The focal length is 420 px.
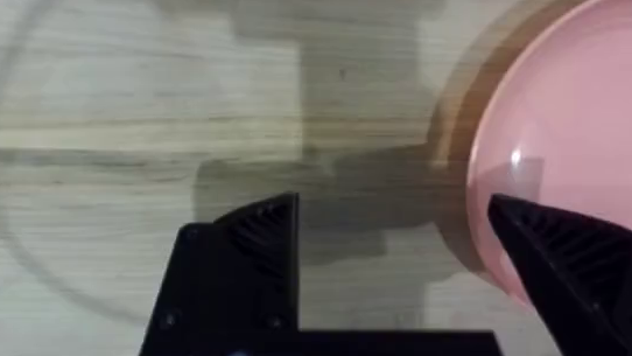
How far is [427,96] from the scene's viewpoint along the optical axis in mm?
218

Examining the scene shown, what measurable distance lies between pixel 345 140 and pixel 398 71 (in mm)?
42

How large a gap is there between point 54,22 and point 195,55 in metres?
0.06

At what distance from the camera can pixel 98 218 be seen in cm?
20.6

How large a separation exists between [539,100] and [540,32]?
3.4cm

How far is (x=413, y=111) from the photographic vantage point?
218mm

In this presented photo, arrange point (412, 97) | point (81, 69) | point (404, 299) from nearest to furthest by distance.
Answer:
point (81, 69)
point (412, 97)
point (404, 299)

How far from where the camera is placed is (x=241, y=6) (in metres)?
0.20

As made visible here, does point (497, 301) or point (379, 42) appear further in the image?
point (497, 301)

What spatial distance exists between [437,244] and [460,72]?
0.09 metres

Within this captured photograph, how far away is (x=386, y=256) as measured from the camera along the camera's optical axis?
23.4cm

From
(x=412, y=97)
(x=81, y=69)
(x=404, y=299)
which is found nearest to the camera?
(x=81, y=69)

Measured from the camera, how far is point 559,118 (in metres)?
0.23

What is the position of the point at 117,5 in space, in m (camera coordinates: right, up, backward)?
(-0.089, 0.078, -0.188)

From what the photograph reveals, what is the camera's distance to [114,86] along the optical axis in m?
0.20

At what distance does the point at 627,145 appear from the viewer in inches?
9.42

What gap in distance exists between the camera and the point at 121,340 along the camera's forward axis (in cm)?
22.2

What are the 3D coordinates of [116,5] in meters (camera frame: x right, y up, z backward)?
(-0.090, 0.078, -0.188)

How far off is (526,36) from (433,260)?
0.12m

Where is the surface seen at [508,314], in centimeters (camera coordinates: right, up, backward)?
(11.3, -8.0, -25.3)

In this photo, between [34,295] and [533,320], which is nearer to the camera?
[34,295]

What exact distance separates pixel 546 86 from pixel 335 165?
0.12 meters

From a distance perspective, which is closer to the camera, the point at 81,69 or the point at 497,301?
the point at 81,69
